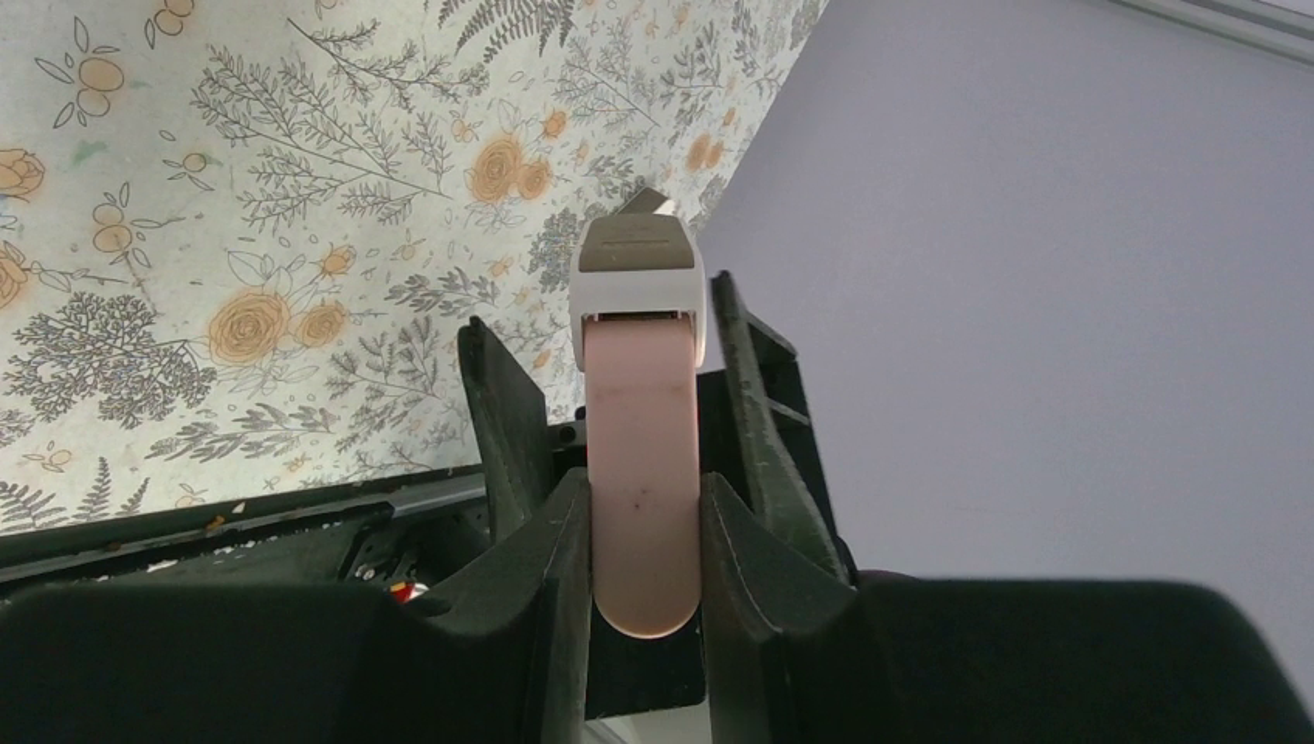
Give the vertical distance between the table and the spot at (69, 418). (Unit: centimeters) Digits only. 0.0
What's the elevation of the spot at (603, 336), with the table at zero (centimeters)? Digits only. 22.3
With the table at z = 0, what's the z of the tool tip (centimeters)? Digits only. 23.8
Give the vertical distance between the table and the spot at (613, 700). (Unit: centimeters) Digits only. 25.3
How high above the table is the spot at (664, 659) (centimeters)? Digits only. 25.9
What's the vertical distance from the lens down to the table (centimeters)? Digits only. 27.5
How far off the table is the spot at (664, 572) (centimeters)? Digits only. 25.6
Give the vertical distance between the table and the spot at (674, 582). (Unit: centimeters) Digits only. 25.8
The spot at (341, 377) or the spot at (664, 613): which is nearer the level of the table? spot at (341, 377)
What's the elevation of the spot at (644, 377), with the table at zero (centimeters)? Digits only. 23.4
